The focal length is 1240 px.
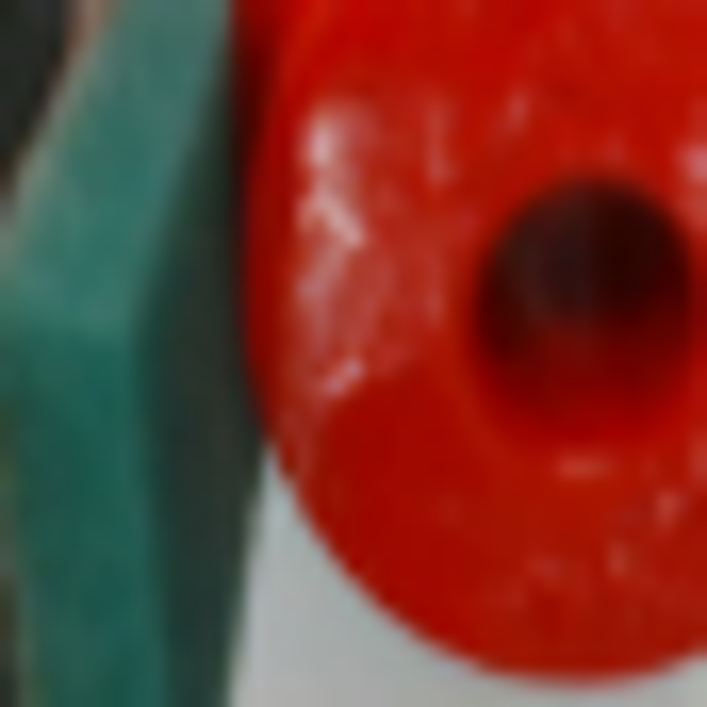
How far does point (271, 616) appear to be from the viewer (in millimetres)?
368

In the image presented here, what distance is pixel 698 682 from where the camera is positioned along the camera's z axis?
372 mm

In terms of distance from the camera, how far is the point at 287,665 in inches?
14.68

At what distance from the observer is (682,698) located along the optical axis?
14.69 inches
